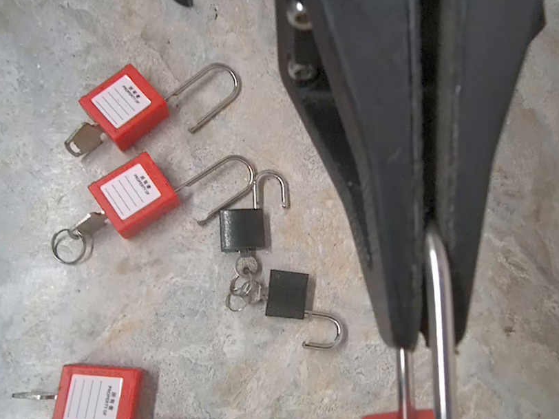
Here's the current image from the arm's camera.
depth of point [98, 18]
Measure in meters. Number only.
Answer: 0.401
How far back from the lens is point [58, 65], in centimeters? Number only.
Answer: 39.0
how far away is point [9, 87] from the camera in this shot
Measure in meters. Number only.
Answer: 0.385
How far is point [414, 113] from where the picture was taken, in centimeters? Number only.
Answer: 7.5
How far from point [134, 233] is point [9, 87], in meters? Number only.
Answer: 0.140
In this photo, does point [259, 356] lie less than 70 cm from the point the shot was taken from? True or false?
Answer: True
